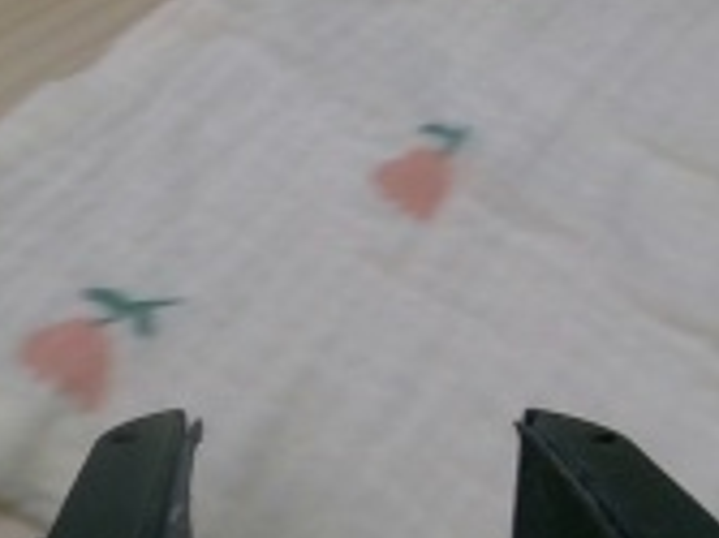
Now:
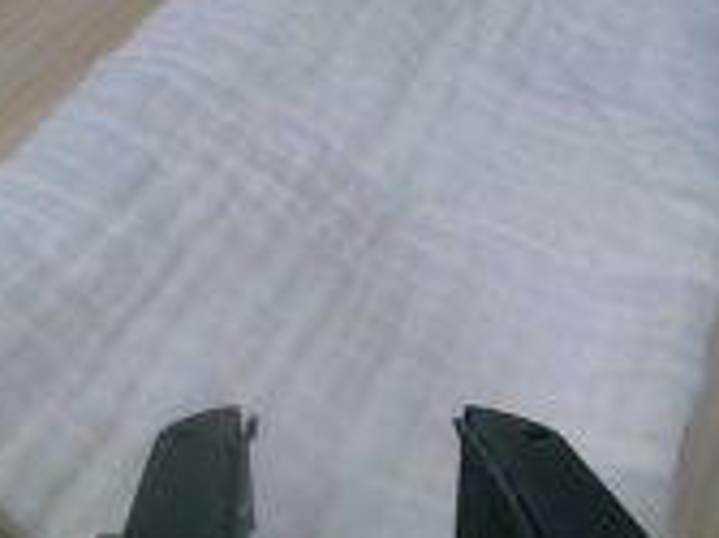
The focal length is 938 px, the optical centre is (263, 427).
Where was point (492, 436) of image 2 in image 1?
on the gripper
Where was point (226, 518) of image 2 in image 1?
on the gripper
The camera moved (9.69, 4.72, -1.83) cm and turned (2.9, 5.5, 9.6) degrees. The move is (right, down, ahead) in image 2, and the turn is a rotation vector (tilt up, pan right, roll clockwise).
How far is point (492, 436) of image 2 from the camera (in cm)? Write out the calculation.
Same point in image 1: it moves with the camera, so can't triangulate
Depth ≈ 10.0 cm
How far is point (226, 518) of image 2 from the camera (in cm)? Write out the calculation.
Same point in image 1: it moves with the camera, so can't triangulate
Depth ≈ 8.3 cm
